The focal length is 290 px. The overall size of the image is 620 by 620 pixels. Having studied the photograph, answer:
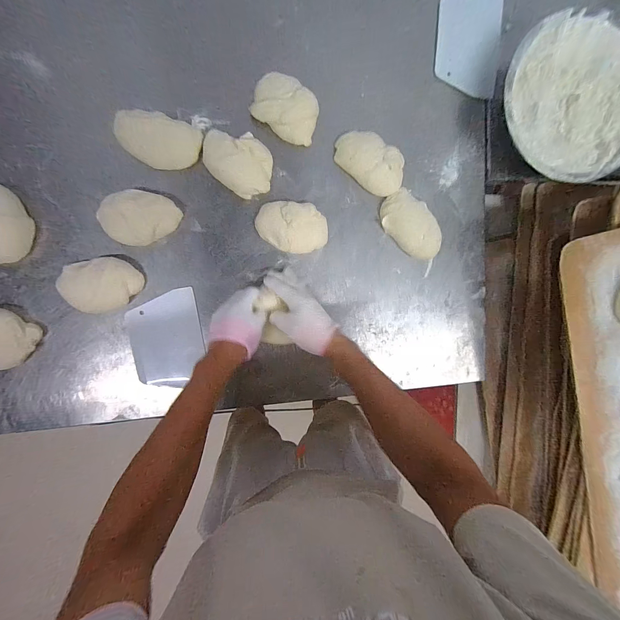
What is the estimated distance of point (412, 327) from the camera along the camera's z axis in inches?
23.03

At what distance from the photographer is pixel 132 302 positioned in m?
0.516

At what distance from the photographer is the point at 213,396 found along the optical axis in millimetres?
440

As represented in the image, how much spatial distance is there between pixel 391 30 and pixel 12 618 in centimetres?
117.3

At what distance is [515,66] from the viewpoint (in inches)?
19.58

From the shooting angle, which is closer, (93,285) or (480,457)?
(93,285)

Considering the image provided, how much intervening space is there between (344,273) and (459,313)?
257 millimetres

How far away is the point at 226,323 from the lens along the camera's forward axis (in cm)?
46.8

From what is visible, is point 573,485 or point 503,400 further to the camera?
point 503,400

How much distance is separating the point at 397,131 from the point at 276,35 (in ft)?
0.900

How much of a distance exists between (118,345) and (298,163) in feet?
1.557

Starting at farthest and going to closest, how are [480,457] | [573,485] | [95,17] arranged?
[480,457], [573,485], [95,17]

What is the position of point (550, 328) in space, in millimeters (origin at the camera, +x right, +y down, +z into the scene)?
(511, 41, 614)

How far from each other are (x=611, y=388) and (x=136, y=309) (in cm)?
84.4

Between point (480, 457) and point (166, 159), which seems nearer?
point (166, 159)

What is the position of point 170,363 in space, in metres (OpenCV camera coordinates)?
(-0.262, 0.101, 0.541)

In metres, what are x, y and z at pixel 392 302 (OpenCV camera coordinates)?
(0.164, -0.014, 0.575)

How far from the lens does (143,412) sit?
54.9 cm

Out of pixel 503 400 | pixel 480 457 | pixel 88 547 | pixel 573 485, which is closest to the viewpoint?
pixel 88 547

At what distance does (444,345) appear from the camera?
0.599 metres

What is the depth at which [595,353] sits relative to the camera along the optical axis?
492 mm

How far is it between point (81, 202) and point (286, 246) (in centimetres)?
35.7

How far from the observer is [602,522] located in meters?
0.524
